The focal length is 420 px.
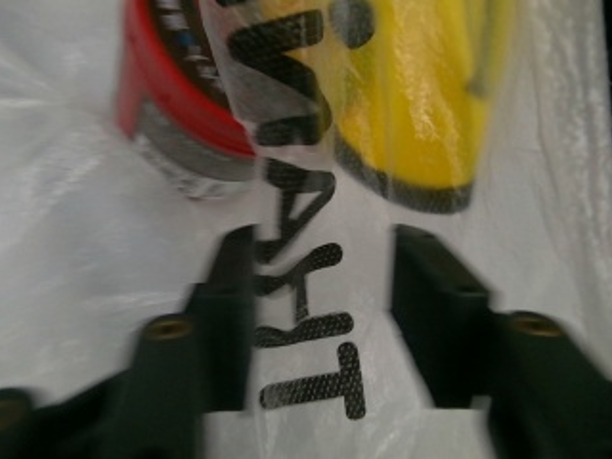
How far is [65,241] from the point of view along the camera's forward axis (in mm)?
135

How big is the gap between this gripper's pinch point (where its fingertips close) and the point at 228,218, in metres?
0.062

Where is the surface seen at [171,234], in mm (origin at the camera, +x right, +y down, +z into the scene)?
(-50, 2, 152)

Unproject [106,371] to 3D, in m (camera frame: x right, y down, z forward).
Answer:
(-0.067, 0.048, 0.136)

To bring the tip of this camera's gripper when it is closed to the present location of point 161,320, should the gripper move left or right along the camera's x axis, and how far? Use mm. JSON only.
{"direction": "left", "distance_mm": 29}

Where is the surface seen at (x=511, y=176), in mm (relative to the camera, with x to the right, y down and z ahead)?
(125, -32, 257)

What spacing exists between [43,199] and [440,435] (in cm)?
19.8

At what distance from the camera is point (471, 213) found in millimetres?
238

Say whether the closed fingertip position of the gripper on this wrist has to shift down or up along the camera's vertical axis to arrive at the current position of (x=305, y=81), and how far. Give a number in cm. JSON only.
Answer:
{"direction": "up", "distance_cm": 3.4}

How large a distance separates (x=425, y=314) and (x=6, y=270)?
12.6 cm

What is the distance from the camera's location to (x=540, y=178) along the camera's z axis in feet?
0.879

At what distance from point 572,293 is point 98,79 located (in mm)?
289

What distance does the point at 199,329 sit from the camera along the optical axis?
67 millimetres

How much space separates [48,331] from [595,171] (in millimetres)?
344

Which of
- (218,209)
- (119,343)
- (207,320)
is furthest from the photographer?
(218,209)

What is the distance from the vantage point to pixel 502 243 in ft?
0.807

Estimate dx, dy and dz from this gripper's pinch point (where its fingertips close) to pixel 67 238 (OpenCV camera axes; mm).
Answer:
(-85, -4, 23)

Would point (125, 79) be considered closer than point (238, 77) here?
No

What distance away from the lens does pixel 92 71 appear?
14.6 centimetres

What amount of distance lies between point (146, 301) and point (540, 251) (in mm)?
231

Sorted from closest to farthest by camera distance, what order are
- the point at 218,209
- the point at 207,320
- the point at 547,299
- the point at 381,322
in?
the point at 207,320 → the point at 218,209 → the point at 381,322 → the point at 547,299

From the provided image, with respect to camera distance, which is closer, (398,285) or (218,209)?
(398,285)

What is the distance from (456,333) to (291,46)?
0.059 metres

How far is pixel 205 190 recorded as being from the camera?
0.136 metres

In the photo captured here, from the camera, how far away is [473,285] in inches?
2.99

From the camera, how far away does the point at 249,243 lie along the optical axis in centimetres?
9.2

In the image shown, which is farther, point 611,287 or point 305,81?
point 611,287
